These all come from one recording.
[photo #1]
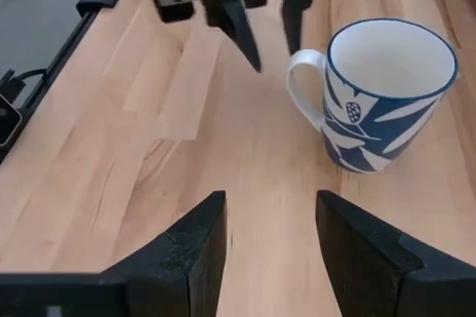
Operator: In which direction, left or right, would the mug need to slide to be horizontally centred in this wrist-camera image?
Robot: left
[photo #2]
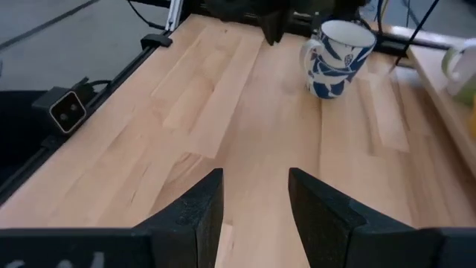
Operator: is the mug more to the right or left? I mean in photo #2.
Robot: right
